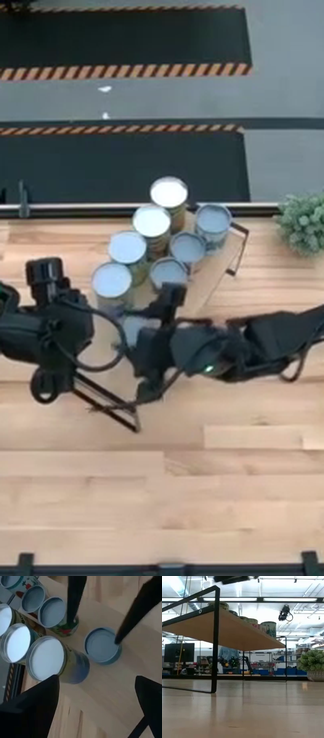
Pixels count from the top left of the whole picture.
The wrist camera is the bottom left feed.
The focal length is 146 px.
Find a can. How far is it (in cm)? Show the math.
Location: (103, 645)
Endpoints: (94, 630), (110, 664)
Apparent size = √((110 − 94)² + (664 − 630)²) = 38 px
Real size ≈ 6.8 cm
Distance from the camera = focal length × real size / apparent size = 146 × 6.8 / 38 = 26.1 cm
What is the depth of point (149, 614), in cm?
40.7
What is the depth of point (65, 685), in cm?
29.8
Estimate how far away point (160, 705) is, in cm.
7.8
